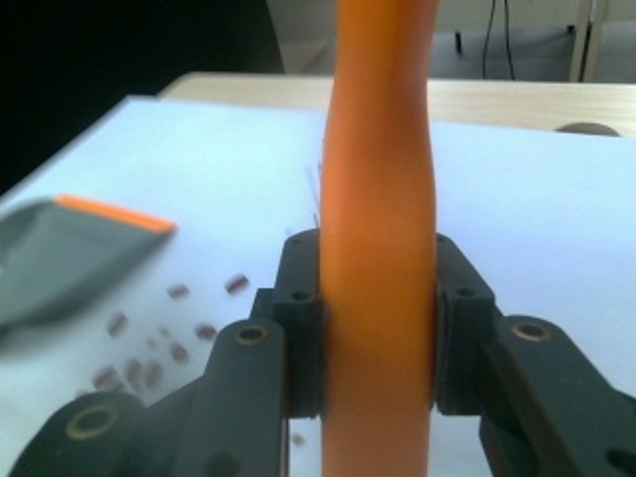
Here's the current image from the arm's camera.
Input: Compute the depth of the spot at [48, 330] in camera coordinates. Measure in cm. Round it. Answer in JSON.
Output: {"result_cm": 33}
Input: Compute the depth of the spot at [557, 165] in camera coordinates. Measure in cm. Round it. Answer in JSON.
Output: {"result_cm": 29}
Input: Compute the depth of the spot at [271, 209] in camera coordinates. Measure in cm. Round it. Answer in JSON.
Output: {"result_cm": 35}
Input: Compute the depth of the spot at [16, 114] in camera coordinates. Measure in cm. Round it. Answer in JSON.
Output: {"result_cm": 101}
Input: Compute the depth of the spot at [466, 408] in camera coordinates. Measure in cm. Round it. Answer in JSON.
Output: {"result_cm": 8}
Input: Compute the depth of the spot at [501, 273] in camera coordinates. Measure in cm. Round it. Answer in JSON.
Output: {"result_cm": 25}
